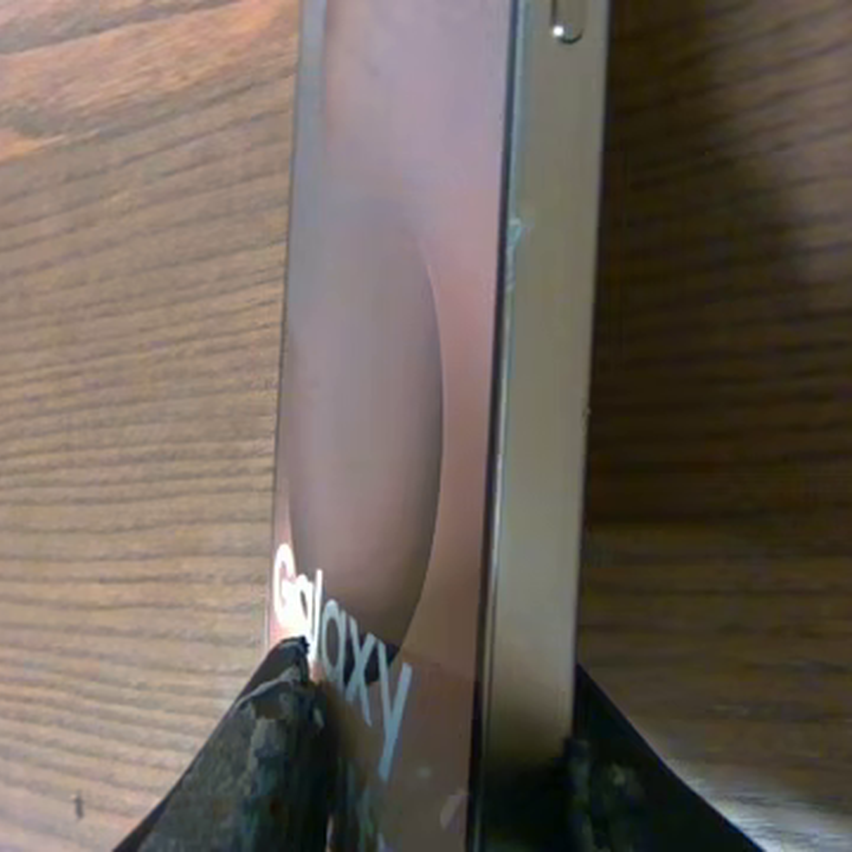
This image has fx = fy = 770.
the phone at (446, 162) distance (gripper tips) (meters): 0.06
